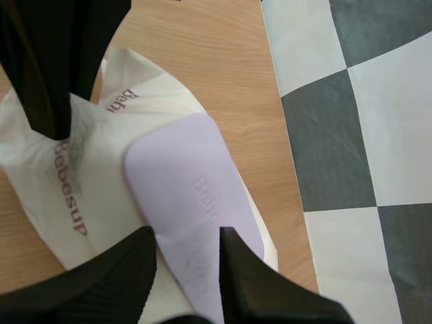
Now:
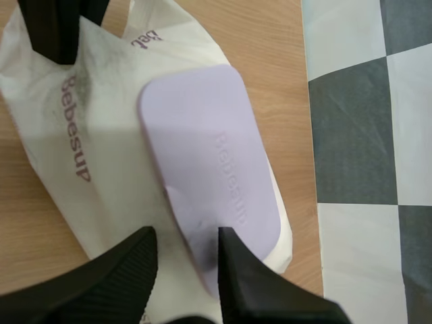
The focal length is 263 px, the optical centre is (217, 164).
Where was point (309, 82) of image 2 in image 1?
[281, 98]
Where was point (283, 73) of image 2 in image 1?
[255, 94]
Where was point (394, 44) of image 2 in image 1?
[352, 57]
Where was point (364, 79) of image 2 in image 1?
[330, 91]
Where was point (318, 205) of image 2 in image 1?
[304, 214]
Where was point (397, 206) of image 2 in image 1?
[376, 207]
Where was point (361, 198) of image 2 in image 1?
[343, 204]
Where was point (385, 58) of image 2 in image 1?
[346, 70]
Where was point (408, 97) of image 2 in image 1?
[372, 104]
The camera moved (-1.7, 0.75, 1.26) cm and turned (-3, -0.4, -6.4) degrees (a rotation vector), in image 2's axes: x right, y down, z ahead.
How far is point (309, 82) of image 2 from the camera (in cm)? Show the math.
Same point in image 1: (281, 98)
Lens distortion: small
Without the rotation = (281, 98) rotated by (3, 0.4, 6.4) degrees = (292, 91)
Parallax in x = 292 − 309 = -17 px
Pixels from centre = 292 − 217 = 75 px
Depth = (focal length × move right − pixels from centre × move ahead) ÷ parallax = (263 × (-1.7) − 75 × 1.26) ÷ (-17) = (-447.1 − 94.5) ÷ (-17) = -541.6 ÷ (-17) = 31.9 cm
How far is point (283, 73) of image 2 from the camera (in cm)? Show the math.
Same point in image 1: (255, 94)
Lens distortion: small
Without the rotation = (255, 94) rotated by (3, 0.4, 6.4) degrees = (266, 84)
Parallax in x = 266 − 283 = -17 px
Pixels from centre = 266 − 217 = 49 px
Depth = (focal length × move right − pixels from centre × move ahead) ÷ parallax = (263 × (-1.7) − 49 × 1.26) ÷ (-17) = (-447.1 − 61.74) ÷ (-17) = -508.84 ÷ (-17) = 29.9 cm
